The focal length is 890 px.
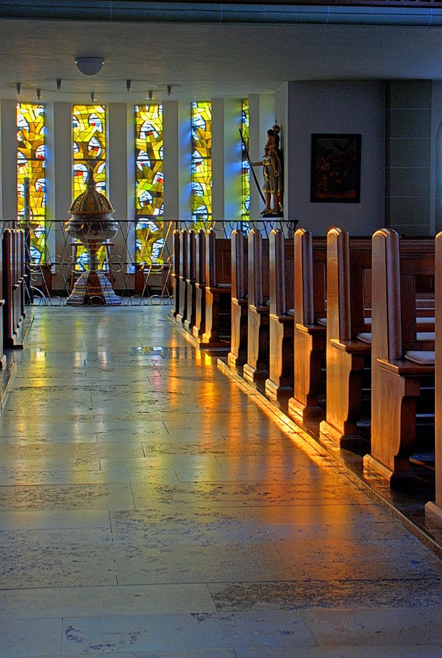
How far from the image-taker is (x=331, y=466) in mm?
3975

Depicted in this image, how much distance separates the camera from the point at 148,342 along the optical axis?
8.95m

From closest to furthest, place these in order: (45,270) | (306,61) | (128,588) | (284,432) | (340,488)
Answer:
(128,588) < (340,488) < (284,432) < (306,61) < (45,270)

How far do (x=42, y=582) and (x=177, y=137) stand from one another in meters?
16.2

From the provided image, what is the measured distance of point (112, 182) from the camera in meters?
18.3

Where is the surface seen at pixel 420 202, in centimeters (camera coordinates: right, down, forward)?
(323, -206, 1438)

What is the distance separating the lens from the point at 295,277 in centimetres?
518

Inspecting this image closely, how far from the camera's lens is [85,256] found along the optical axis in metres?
18.5

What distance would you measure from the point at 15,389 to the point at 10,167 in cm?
1226

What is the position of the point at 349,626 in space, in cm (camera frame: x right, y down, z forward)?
(33, 77, 229)

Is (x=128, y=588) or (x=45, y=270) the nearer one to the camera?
(x=128, y=588)

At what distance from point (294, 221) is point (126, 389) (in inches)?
339

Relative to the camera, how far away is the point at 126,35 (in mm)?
11336

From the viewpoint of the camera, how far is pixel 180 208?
18.2 metres

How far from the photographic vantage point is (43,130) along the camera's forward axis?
1827 cm

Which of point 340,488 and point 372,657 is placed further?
point 340,488

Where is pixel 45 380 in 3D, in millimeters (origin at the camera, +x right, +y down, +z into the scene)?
(-1288, 374, 6508)

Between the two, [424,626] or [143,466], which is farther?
[143,466]

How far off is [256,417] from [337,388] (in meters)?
0.85

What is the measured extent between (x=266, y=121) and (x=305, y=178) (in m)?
2.68

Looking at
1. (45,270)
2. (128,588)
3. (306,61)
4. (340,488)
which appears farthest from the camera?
(45,270)

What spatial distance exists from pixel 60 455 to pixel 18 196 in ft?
47.4

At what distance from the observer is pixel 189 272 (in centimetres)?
1062
